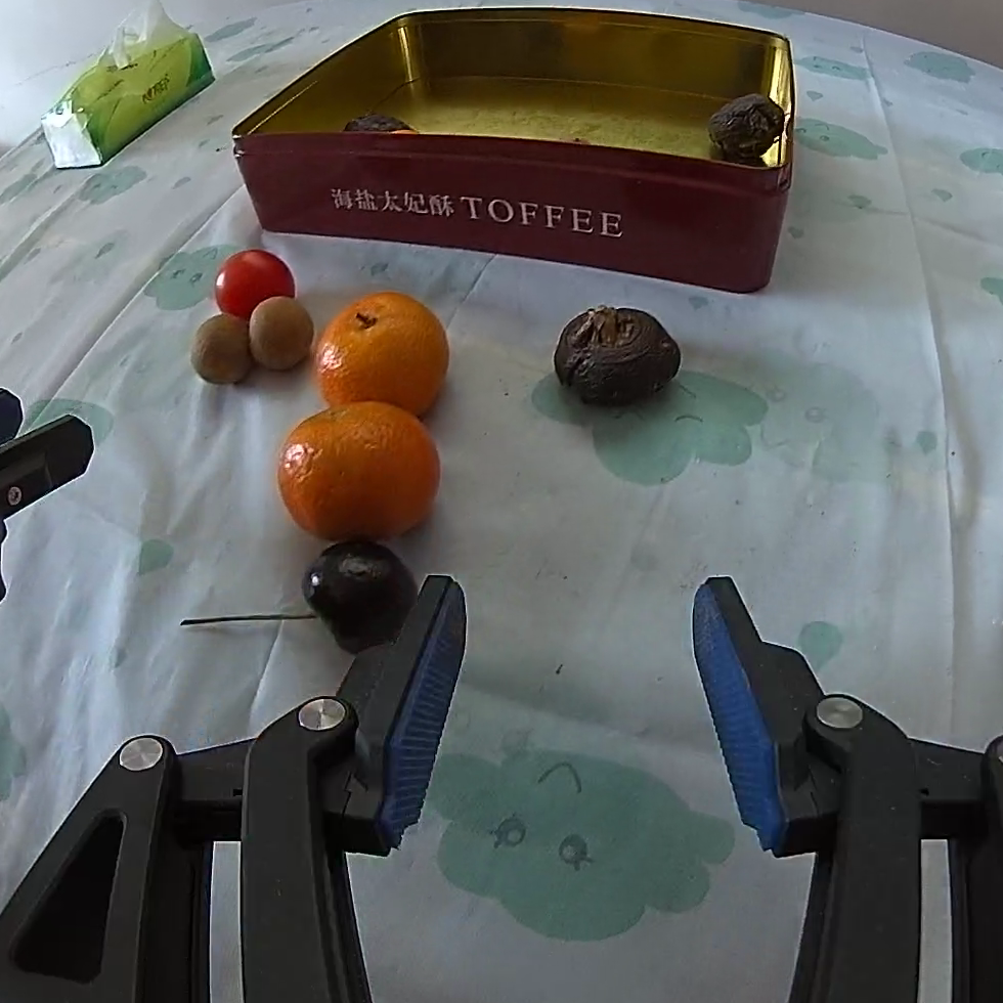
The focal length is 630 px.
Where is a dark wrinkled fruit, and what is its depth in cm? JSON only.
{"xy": [617, 356], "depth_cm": 17.9}
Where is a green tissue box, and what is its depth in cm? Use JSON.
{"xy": [127, 90], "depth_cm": 33.9}
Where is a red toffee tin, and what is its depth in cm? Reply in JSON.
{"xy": [520, 228], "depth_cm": 22.7}
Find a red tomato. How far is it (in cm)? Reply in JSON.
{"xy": [254, 281], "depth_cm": 20.2}
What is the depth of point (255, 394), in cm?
19.9
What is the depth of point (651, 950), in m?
0.10
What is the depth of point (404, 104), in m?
0.34
